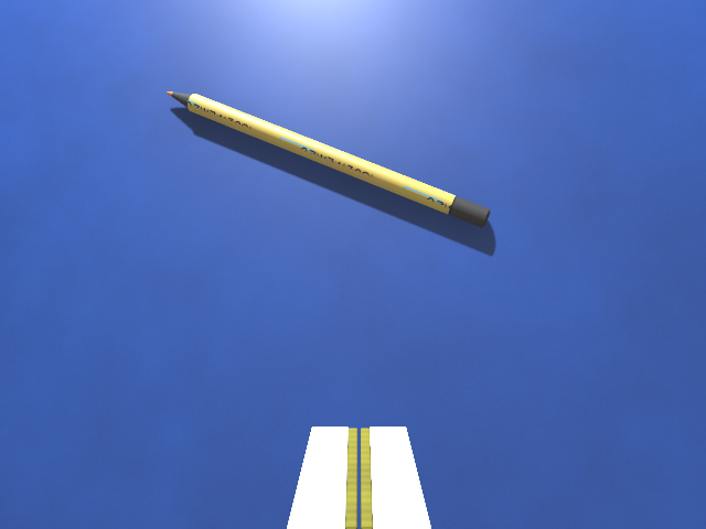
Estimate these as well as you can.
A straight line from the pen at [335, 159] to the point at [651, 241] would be 0.126 m long.
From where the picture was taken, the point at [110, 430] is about 0.201 m away.
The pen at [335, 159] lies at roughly 0.208 m from the camera.
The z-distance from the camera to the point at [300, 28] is 0.231 m.
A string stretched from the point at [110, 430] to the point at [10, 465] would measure 0.042 m.
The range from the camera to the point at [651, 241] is 0.196 m.
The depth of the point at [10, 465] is 0.202 m.
